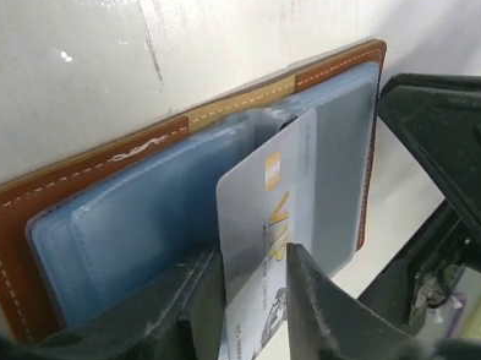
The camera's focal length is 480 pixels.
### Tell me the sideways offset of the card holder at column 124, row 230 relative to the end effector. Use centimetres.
Left by 3 centimetres

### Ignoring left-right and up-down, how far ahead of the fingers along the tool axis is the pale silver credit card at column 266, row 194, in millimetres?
8 millimetres

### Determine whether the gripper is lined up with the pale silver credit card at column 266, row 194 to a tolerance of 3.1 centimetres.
Yes

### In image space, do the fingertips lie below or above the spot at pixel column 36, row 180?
Below

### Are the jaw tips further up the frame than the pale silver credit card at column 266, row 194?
No

